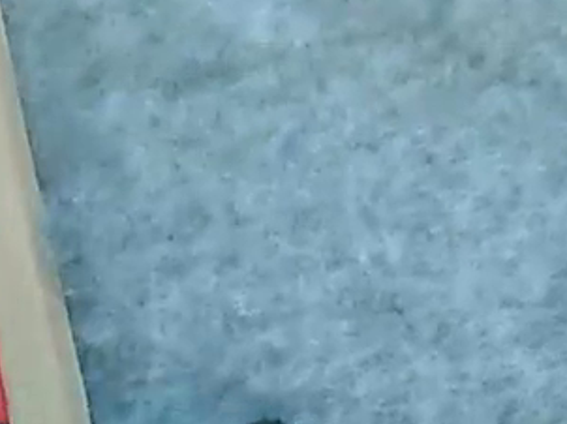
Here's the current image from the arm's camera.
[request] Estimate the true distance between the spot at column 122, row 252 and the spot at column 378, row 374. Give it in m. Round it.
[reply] 0.05 m.
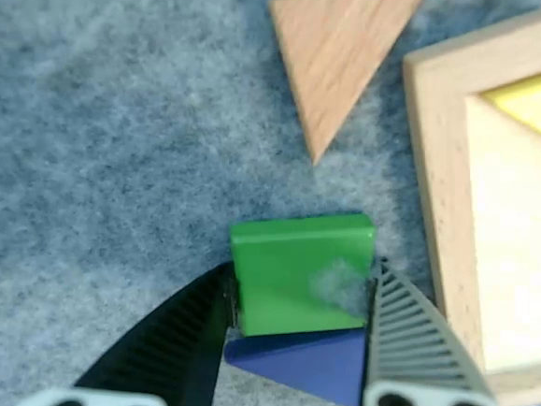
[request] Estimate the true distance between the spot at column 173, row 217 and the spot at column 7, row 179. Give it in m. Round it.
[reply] 0.04 m.
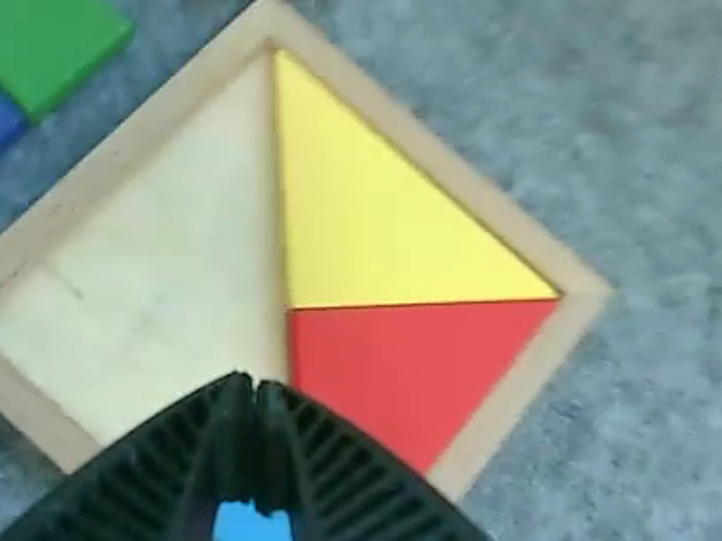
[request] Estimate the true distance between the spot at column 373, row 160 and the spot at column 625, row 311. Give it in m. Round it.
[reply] 0.08 m.
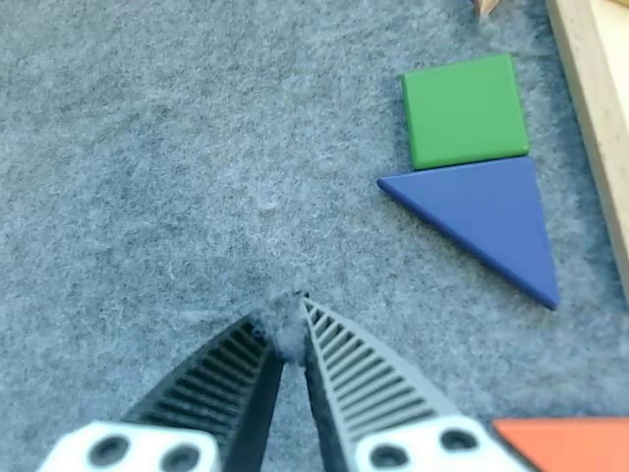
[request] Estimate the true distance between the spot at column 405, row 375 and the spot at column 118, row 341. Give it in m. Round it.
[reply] 0.12 m.
